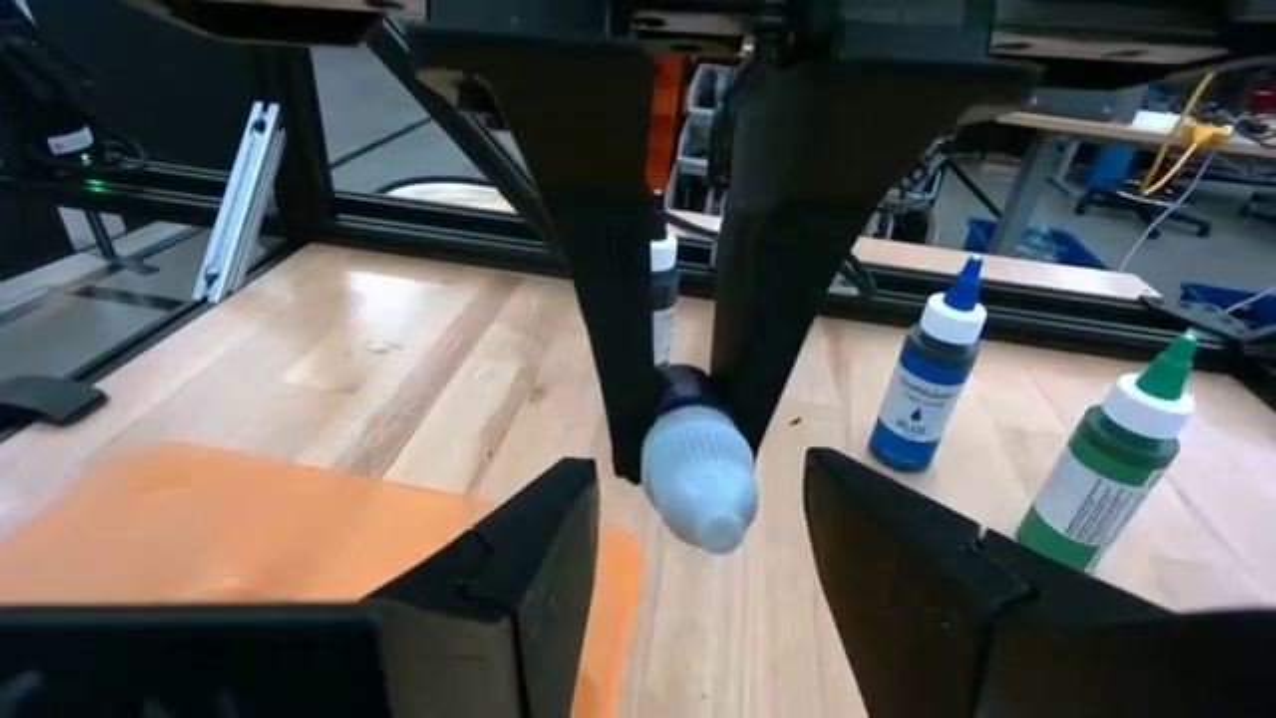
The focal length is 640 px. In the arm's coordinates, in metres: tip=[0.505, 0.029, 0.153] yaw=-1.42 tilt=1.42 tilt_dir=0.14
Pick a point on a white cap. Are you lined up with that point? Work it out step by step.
White cap: pixel (1153, 417)
Going straight down, the gripper lands at: (705, 471)
Error right in the picture ≈ 0.193 m
Error up in the picture ≈ 0.119 m
Picture right, in the arm's axes = (cos(yaw), sin(yaw)) = (cos(-1.42), sin(-1.42)) = (0.150, -0.989)
Picture up, in the arm's axes = (-sin(yaw), cos(yaw)) = (0.989, 0.150)
Move = error right · picture right + error up · picture up = 0.193 · (0.150, -0.989) + 0.119 · (0.989, 0.150) = (0.147, -0.173) m
Target = tip + move = (0.505, 0.029) + (0.147, -0.173) = (0.652, -0.144) m
Length of the move = √(0.147² + (-0.173)²) = 0.227 m
Lined up (within 0.02 m)? 0.227 ≥ 0.02, so no
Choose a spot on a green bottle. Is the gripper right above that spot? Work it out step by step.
Green bottle: pixel (1123, 445)
Going straight down, the gripper lands at: (705, 471)
Error right in the picture ≈ 0.189 m
Error up in the picture ≈ 0.120 m
Picture right, in the arm's axes = (cos(yaw), sin(yaw)) = (cos(-1.42), sin(-1.42)) = (0.150, -0.989)
Picture up, in the arm's axes = (-sin(yaw), cos(yaw)) = (0.989, 0.150)
Move = error right · picture right + error up · picture up = 0.189 · (0.150, -0.989) + 0.120 · (0.989, 0.150) = (0.147, -0.169) m
Target = tip + move = (0.505, 0.029) + (0.147, -0.169) = (0.652, -0.140) m
Length of the move = √(0.147² + (-0.169)²) = 0.224 m
Lined up (within 0.02 m)? 0.224 ≥ 0.02, so no
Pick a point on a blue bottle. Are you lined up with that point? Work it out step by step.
Blue bottle: pixel (942, 346)
Going straight down, the gripper lands at: (705, 471)
Error right in the picture ≈ 0.137 m
Error up in the picture ≈ 0.182 m
Picture right, in the arm's axes = (cos(yaw), sin(yaw)) = (cos(-1.42), sin(-1.42)) = (0.150, -0.989)
Picture up, in the arm's axes = (-sin(yaw), cos(yaw)) = (0.989, 0.150)
Move = error right · picture right + error up · picture up = 0.137 · (0.150, -0.989) + 0.182 · (0.989, 0.150) = (0.201, -0.108) m
Target = tip + move = (0.505, 0.029) + (0.201, -0.108) = (0.706, -0.079) m
Length of the move = √(0.201² + (-0.108)²) = 0.228 m
Lined up (within 0.02 m)? 0.228 ≥ 0.02, so no
